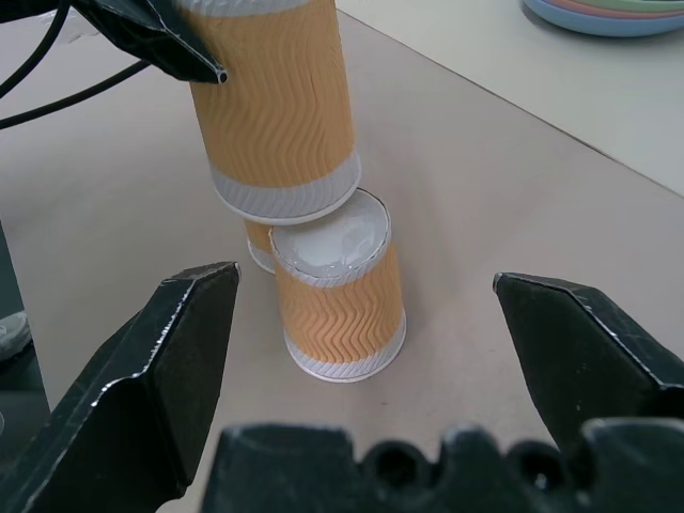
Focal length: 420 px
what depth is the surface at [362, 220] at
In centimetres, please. 17.4cm.
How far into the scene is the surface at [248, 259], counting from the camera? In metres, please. 0.277m.
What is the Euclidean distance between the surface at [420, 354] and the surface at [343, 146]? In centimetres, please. 12.6cm.
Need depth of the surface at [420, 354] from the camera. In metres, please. 0.232m.
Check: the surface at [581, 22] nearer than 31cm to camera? Nope.
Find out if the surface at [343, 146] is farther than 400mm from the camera Nope.
